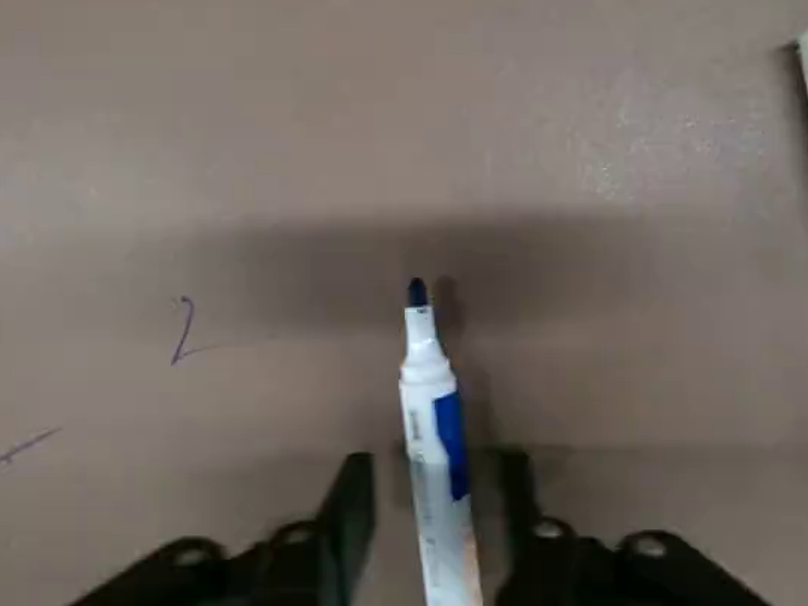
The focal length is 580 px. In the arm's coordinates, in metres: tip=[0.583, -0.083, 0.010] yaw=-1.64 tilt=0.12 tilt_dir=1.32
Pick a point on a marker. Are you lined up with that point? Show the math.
Marker: pixel (432, 399)
Where the gripper would land: (440, 477)
Error right in the image ≈ 0.000 m
Error up in the image ≈ 0.026 m
Image right, in the arm's axes = (cos(yaw), sin(yaw)) = (cos(-1.64), sin(-1.64)) = (-0.069, -0.998)
Image up, in the arm's axes = (-sin(yaw), cos(yaw)) = (0.998, -0.069)
Move = error right × image right + error up × image up = 0.000 × (-0.069, -0.998) + 0.026 × (0.998, -0.069) = (0.026, -0.002) m
New position = tip + move = (0.583, -0.083) + (0.026, -0.002) = (0.609, -0.085) m
Length of the move = √(0.026² + (-0.002)²) = 0.026 m
Lined up (within 0.02 m)? 0.026 ≥ 0.02, so no
